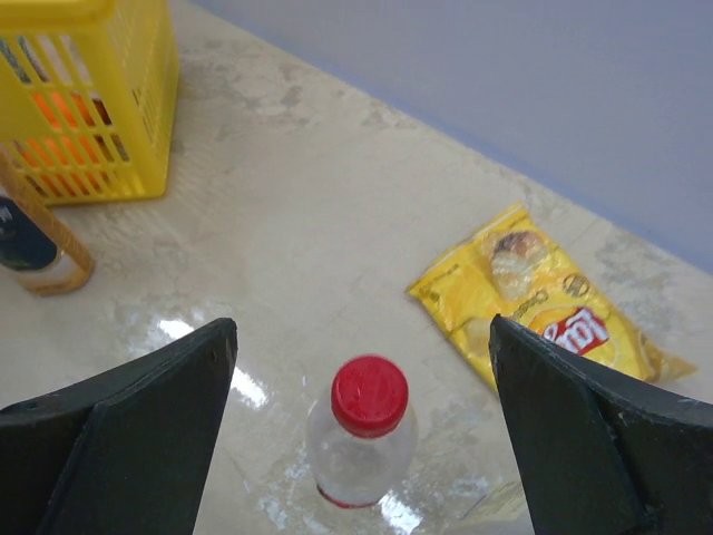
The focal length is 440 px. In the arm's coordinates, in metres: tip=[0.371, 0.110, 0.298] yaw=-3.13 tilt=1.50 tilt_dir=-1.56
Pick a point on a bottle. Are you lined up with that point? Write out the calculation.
Bottle: pixel (40, 250)
Where the gripper would land if it went straight down: (341, 479)
Gap right in the picture ≈ -0.275 m
Gap up in the picture ≈ 0.169 m
Picture right, in the arm's axes = (cos(yaw), sin(yaw)) = (cos(-3.13), sin(-3.13)) = (-1.000, -0.012)
Picture up, in the arm's axes = (-sin(yaw), cos(yaw)) = (0.012, -1.000)
Move = gap right × picture right + gap up × picture up = -0.275 × (-1.000, -0.012) + 0.169 × (0.012, -1.000) = (0.277, -0.166) m
Target = tip + move = (0.371, 0.110) + (0.277, -0.166) = (0.648, -0.056) m
Distance to move = √(0.277² + (-0.166)²) = 0.323 m
Lined up (within 0.02 m)? 0.323 ≥ 0.02, so no
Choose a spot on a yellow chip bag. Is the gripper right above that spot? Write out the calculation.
Yellow chip bag: pixel (510, 272)
Where the gripper would land if it went straight down: (341, 479)
Gap right in the picture ≈ 0.171 m
Gap up in the picture ≈ 0.198 m
Picture right, in the arm's axes = (cos(yaw), sin(yaw)) = (cos(-3.13), sin(-3.13)) = (-1.000, -0.012)
Picture up, in the arm's axes = (-sin(yaw), cos(yaw)) = (0.012, -1.000)
Move = gap right × picture right + gap up × picture up = 0.171 × (-1.000, -0.012) + 0.198 × (0.012, -1.000) = (-0.169, -0.200) m
Target = tip + move = (0.371, 0.110) + (-0.169, -0.200) = (0.202, -0.090) m
Distance to move = √((-0.169)² + (-0.200)²) = 0.262 m
Lined up (within 0.02 m)? 0.262 ≥ 0.02, so no
